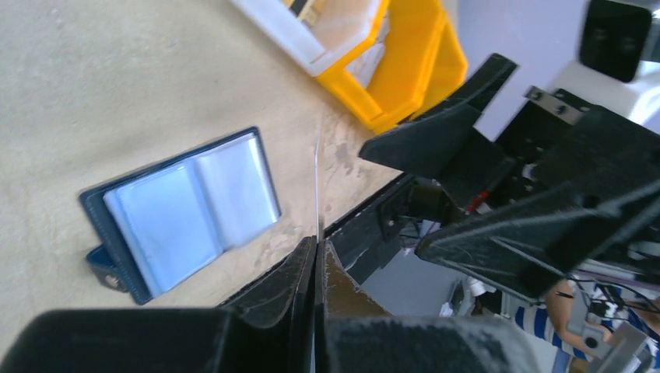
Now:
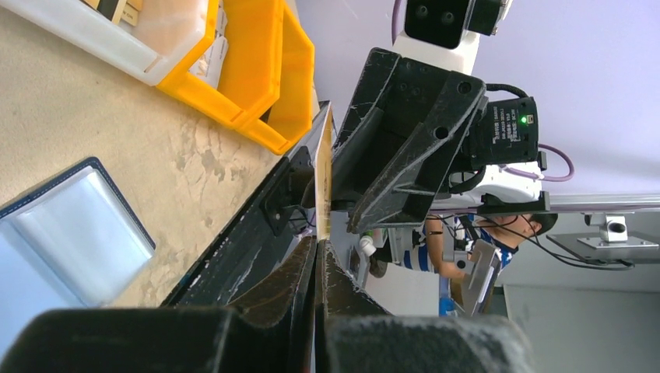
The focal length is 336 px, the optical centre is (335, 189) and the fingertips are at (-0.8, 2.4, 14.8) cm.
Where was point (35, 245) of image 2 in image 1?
[202, 184]
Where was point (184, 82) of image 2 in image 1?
[339, 78]
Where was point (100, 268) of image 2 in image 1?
[238, 217]
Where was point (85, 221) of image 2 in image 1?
[238, 175]
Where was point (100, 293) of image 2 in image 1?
[233, 237]
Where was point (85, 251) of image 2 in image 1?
[232, 200]
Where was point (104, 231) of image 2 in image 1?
[248, 189]
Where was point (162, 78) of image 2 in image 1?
[322, 71]
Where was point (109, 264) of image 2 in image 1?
[244, 217]
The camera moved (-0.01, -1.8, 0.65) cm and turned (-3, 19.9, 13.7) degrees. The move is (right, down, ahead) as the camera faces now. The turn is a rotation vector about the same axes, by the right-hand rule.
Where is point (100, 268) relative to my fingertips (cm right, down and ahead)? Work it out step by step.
Match in image 1: (238, 217)
Lens distortion: small
Without the rotation = (238, 217) rotated by (3, -19.9, -13.7) degrees = (103, 244)
Shift in y = 244 − 268 = -24 px
Pixels from centre = 244 − 189 = 55 px
Depth = (focal length × move down − pixels from centre × move ahead) / shift = (336 × (-1.8) − 55 × 0.65) / (-24) = (-604.8 − 35.75) / (-24) = -640.55 / (-24) = 26.7 cm
Right of the camera ≈ -19.0 cm
Down from the camera ≈ 6.4 cm
Offset = (right, down, depth) − fingertips = (-19.0, 6.4, 26.7) − (-0.8, 2.4, 14.8) = (-18.2, 4.0, 11.9) cm
Between the fingers? no
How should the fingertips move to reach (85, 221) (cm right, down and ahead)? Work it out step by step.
Match in image 1: (238, 175)
Lens distortion: small
Without the rotation = (238, 175) rotated by (3, -19.9, -13.7) degrees = (89, 197)
Shift in y = 197 − 221 = -24 px
Pixels from centre = 197 − 189 = 8 px
Depth = (focal length × move down − pixels from centre × move ahead) / shift = (336 × (-1.8) − 8 × 0.65) / (-24) = (-604.8 − 5.2) / (-24) = -610 / (-24) = 25.4 cm
Right of the camera ≈ -19.2 cm
Down from the camera ≈ 2.4 cm
Offset = (right, down, depth) − fingertips = (-19.2, 2.4, 25.4) − (-0.8, 2.4, 14.8) = (-18.4, 0.0, 10.6) cm
Between the fingers? no
